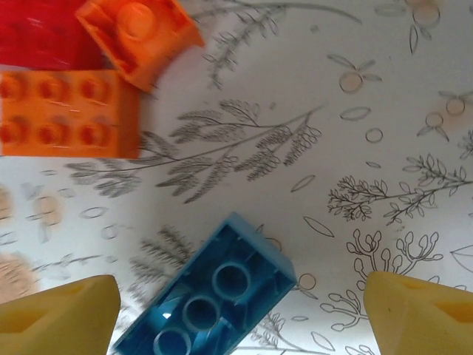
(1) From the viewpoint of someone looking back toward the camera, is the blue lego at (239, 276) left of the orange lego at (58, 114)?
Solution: Yes.
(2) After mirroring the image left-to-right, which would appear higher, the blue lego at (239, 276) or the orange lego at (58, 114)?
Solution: The orange lego.
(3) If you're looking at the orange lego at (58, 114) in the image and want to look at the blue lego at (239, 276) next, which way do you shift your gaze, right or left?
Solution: Right.
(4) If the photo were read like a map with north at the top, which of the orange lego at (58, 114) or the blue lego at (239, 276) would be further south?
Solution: The blue lego.
